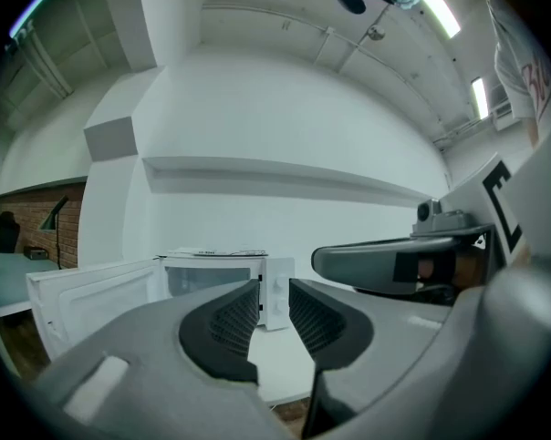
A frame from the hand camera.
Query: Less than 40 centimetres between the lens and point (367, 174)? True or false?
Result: False.
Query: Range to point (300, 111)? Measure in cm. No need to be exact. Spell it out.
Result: Eighty-one centimetres.
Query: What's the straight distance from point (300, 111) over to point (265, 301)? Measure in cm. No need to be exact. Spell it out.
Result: One hundred thirteen centimetres.
